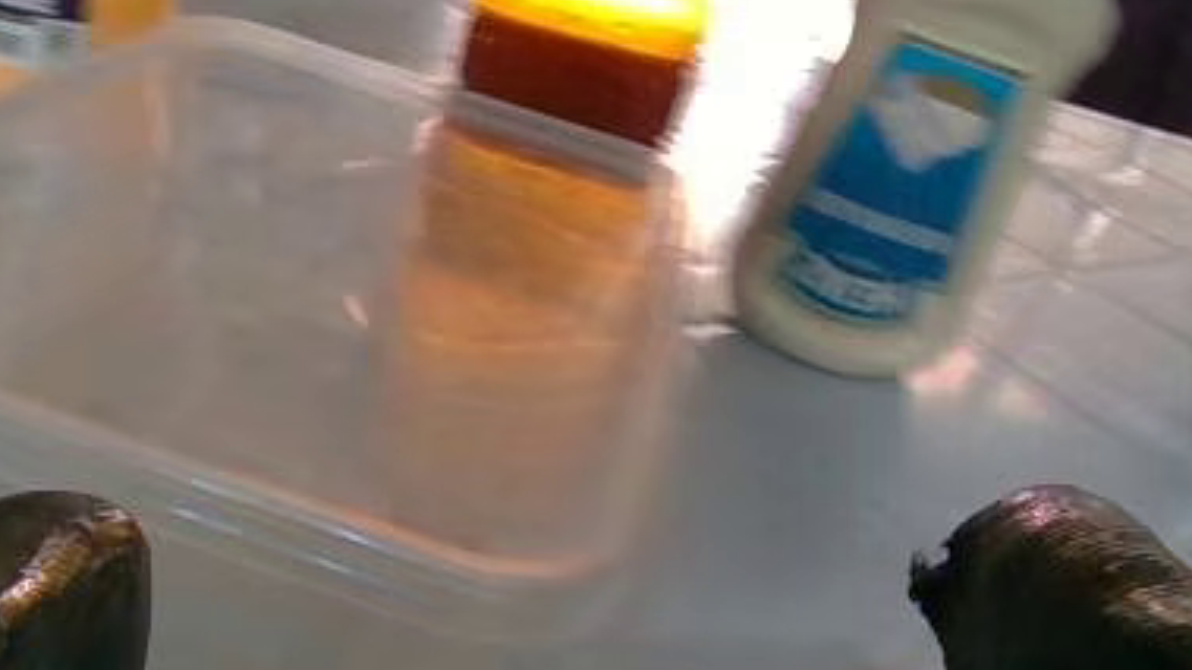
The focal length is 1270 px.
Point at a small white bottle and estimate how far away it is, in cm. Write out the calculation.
Location: (985, 1)
Edge pixels: (856, 16), (1050, 99)
Span in the image = √((1050 − 856)² + (99 − 16)²) = 211 px
Real span ≈ 4.9 cm
Distance from the camera = focal length × real span ÷ span in the image = 1270 × 4.9 ÷ 211 = 29.5 cm
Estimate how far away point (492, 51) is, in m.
0.324
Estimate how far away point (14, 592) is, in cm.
7.8
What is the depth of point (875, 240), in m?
0.314
